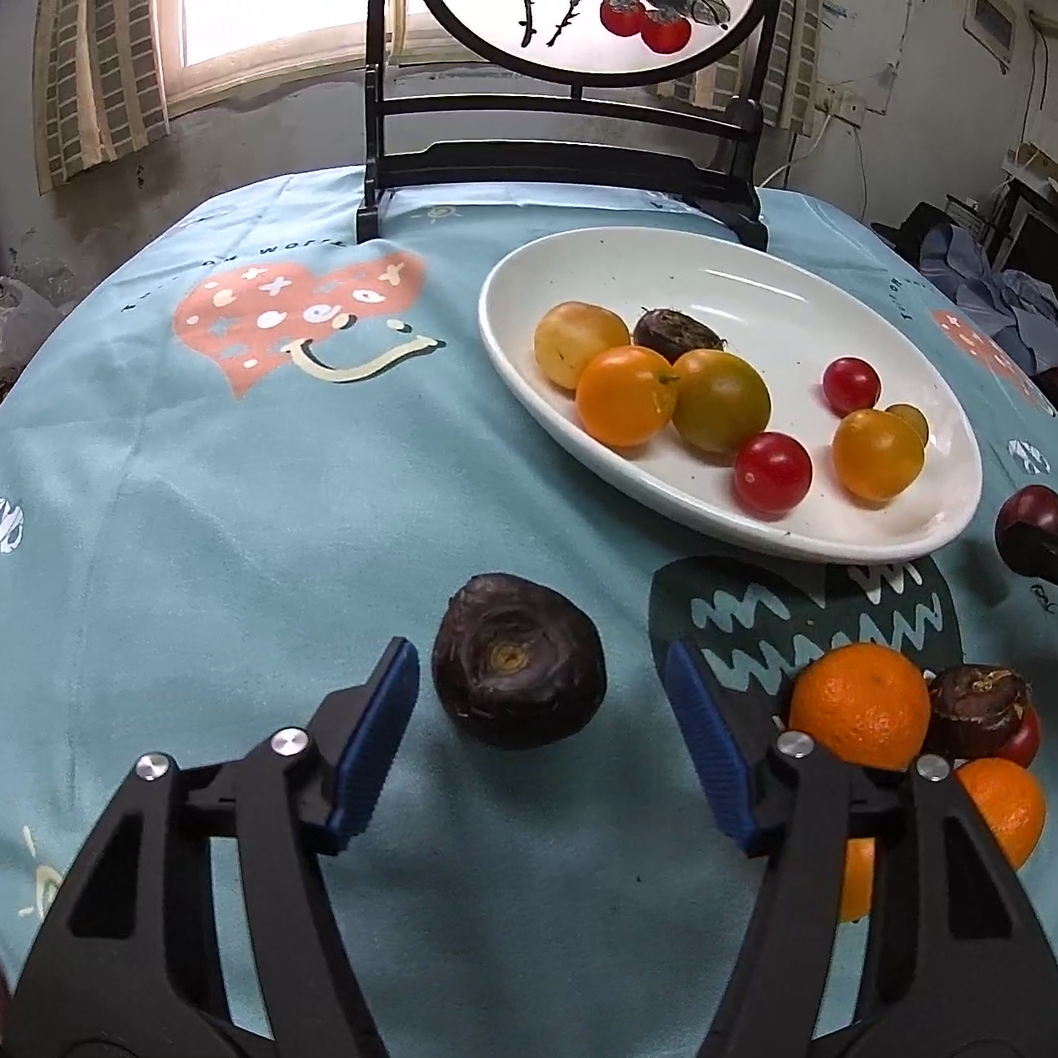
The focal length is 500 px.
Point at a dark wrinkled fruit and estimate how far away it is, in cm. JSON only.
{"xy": [516, 655], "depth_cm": 12.0}
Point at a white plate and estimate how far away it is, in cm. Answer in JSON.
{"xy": [778, 317], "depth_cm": 27.4}
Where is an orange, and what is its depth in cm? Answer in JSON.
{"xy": [859, 699], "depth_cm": 10.6}
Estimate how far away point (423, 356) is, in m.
0.218
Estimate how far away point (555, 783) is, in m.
0.118
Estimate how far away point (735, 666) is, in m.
0.137
